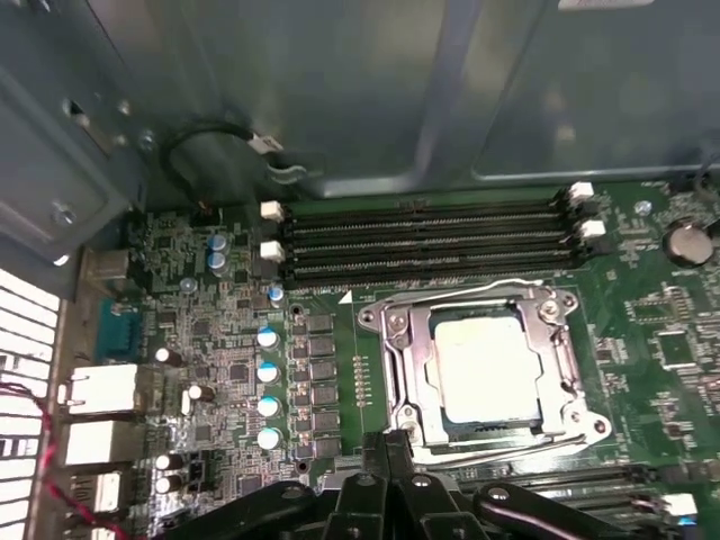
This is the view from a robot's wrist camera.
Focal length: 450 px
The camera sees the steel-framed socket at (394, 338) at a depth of 20.2 centimeters.
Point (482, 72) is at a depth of 16.2 centimeters.
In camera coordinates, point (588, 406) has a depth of 19.7 centimeters.
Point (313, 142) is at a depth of 19.4 centimeters.
